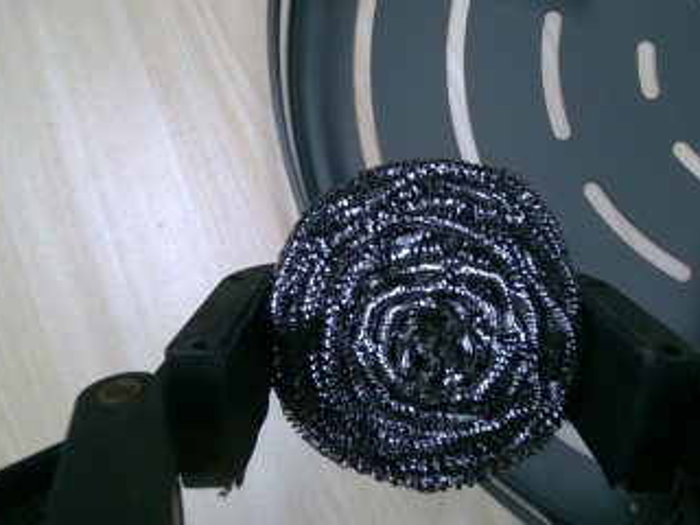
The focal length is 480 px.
Q1. distance camera the surface at column 650, row 418
I need it in cm. Use a full sentence.
A1. The camera is separated from the surface at column 650, row 418 by 6.3 cm.

Q2. I'm wondering how far the surface at column 613, row 187 is from the surface at column 16, row 156. I need it in cm. Use a full sentence.
A2. The actual distance between the surface at column 16, row 156 and the surface at column 613, row 187 is close to 26.1 cm.

Q3. Could you check which is nearer to the camera, the surface at column 353, row 274 or the surface at column 114, row 88? Use a full sentence.
A3. Comparing how far the surface at column 353, row 274 and the surface at column 114, row 88 are from the camera, the nearer is the surface at column 353, row 274.

Q4. how far away is the surface at column 613, row 187 from the camera in this shot
I need it in cm. Use a full sentence.
A4. The distance from the camera to the surface at column 613, row 187 is 19.5 cm.

Q5. How far away from the viewer does the surface at column 16, row 156 sit, in cm? Use a full sentence.
A5. From where the picture was taken, the surface at column 16, row 156 is about 21.6 cm away.

Q6. From this vantage point, how far off is the surface at column 486, row 62, in cm? Use a full sentence.
A6. The surface at column 486, row 62 has a depth from the camera of 20.2 cm.

